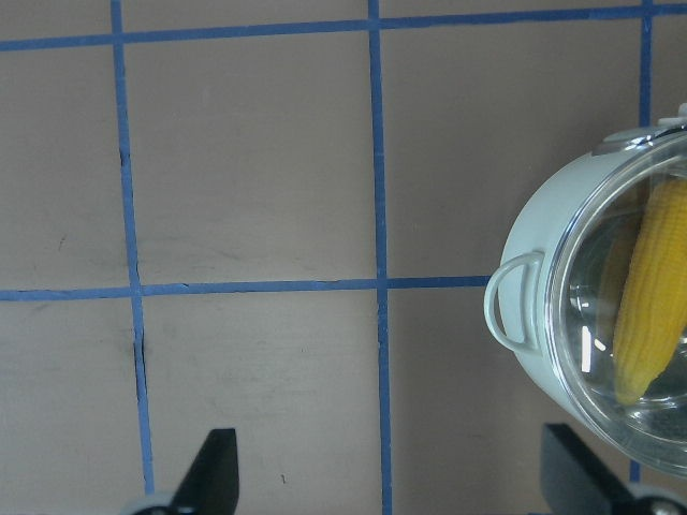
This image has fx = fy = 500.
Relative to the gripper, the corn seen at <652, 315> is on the right.
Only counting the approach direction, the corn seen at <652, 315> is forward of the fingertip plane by 21.5 cm.
